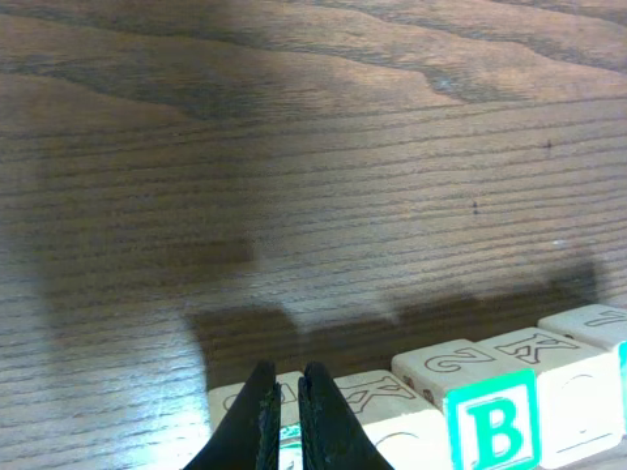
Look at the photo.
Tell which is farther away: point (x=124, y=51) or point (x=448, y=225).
The farther one is point (x=448, y=225).
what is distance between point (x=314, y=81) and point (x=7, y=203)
Roughly 9.3 centimetres.
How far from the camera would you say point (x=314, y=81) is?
It's about 13.1 centimetres away.
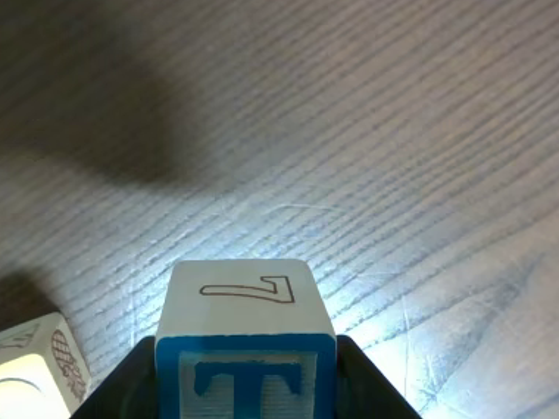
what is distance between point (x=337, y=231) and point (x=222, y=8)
Roughly 8.7 centimetres.
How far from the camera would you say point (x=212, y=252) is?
It's about 16.7 centimetres away.
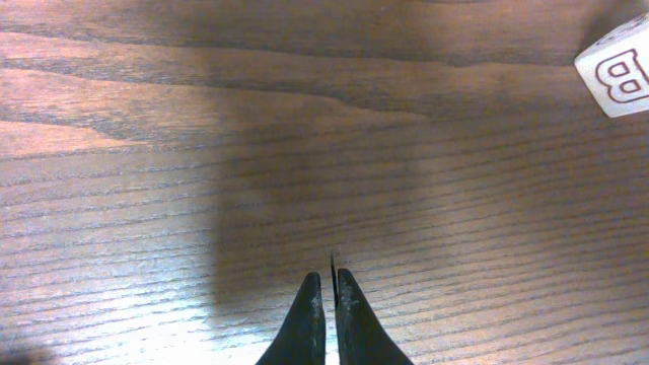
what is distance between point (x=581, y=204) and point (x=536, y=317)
Roughly 5.1 centimetres.
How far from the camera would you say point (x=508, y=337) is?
It's about 12.9 centimetres away.
